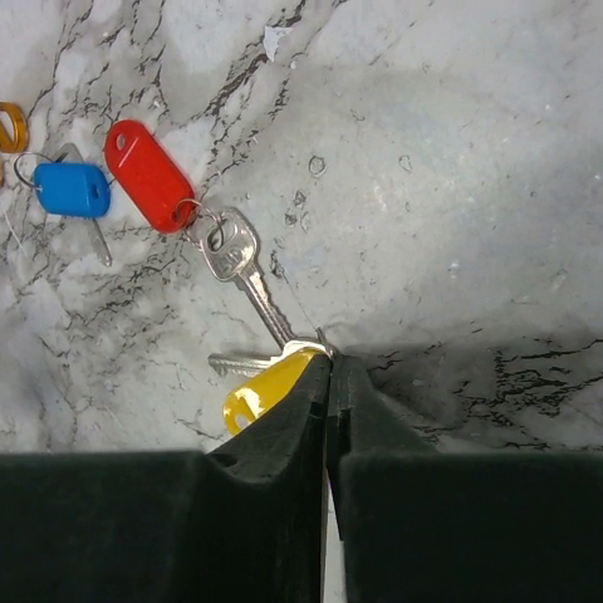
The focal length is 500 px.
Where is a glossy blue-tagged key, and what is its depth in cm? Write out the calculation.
Position in the image: (72, 189)
Edges: (71, 163), (71, 216)
Apparent size = 216 - 163 = 53 px
Real size ~ 2.2 cm
Depth = focal length * real size / apparent size = 500 * 2.2 / 53 = 20.8 cm
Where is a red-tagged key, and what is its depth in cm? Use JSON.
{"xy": [138, 162], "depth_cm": 17.7}
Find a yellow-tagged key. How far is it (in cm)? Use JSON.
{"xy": [264, 390], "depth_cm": 16.0}
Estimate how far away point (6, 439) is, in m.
0.329
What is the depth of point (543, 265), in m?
0.115
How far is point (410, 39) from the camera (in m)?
0.119
